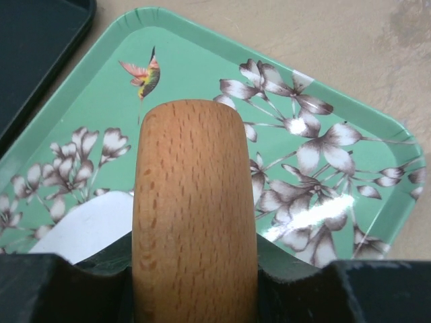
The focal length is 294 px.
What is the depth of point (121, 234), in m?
0.248
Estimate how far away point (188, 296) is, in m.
0.072
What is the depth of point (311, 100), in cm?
25.1
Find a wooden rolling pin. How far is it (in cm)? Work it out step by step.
Pixel: (194, 203)
Edges: (133, 211), (252, 211)
Apparent size = 252 − 133 = 119 px
True size ≈ 3.4 cm
Depth = focal length × true size ÷ apparent size = 294 × 3.4 ÷ 119 = 8.4 cm
